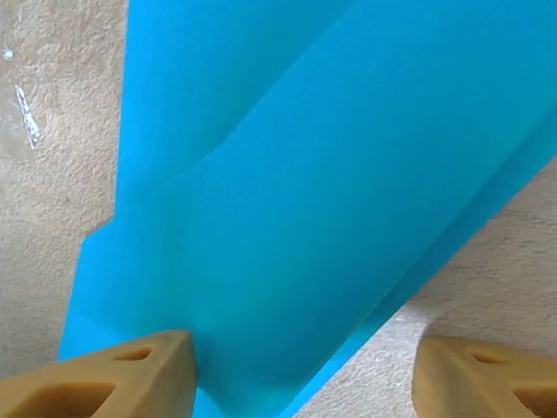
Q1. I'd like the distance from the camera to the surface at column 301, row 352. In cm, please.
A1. 9.2 centimetres.

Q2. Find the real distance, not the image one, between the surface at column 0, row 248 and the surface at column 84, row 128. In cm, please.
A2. 4.2 centimetres.

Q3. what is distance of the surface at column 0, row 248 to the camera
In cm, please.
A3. 11.7 centimetres.

